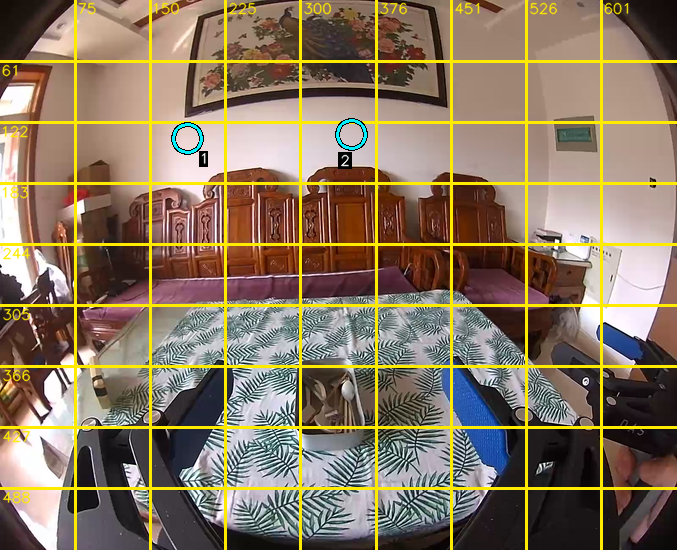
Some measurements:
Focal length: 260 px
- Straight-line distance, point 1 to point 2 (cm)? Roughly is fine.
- From point 1 to point 2 it is 114 cm.
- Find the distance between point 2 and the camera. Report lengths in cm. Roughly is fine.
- The depth of point 2 is 145 cm.
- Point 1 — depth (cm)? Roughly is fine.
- The image puts point 1 at a depth of 137 cm.
